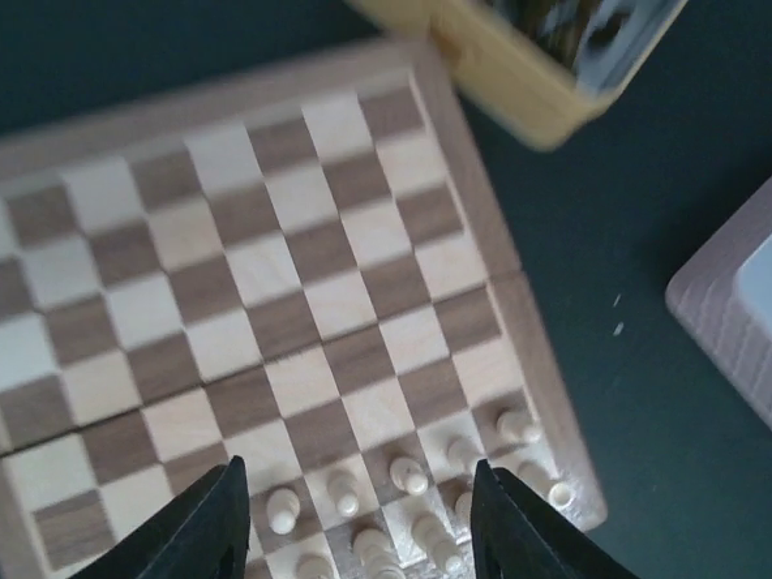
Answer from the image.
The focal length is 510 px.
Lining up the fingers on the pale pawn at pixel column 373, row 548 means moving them 0.5 cm right and 13.9 cm down.
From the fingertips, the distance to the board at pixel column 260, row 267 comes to 17.9 cm.
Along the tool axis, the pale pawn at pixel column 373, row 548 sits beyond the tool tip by 10.5 cm.
